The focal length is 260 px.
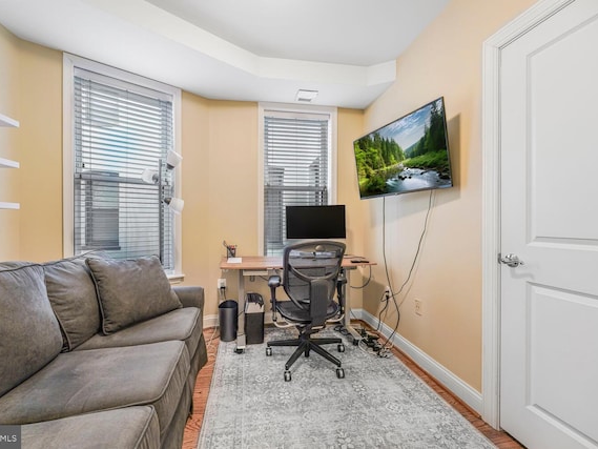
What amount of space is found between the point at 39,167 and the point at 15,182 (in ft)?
0.61

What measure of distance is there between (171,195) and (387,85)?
240 centimetres

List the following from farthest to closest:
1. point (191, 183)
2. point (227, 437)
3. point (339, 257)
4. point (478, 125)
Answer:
point (191, 183) > point (339, 257) > point (478, 125) > point (227, 437)

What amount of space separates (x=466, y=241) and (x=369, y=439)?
1.29m

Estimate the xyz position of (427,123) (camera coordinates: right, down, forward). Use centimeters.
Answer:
(87, -69, 187)

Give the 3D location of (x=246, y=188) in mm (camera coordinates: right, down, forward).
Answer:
(-603, -403, 2935)

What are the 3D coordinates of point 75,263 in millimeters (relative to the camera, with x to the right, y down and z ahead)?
(-1396, 241, 1560)

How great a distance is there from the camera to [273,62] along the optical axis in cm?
247

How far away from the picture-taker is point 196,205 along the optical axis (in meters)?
2.74

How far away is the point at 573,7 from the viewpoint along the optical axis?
3.96ft

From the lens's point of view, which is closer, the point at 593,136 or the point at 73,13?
the point at 593,136

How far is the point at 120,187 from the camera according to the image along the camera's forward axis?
7.54ft

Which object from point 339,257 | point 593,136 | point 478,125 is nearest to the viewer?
point 593,136

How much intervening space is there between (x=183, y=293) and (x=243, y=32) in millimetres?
2127

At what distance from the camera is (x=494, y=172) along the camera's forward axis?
1.56 meters

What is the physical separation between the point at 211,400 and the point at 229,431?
31 cm

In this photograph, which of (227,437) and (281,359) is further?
(281,359)

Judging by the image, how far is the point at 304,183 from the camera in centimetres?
319

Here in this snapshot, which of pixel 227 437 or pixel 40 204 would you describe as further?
pixel 40 204

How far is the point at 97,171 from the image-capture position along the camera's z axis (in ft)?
7.09

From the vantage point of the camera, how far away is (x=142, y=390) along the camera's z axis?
3.20ft

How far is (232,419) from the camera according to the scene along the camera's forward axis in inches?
59.4

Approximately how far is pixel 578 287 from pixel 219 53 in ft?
8.80
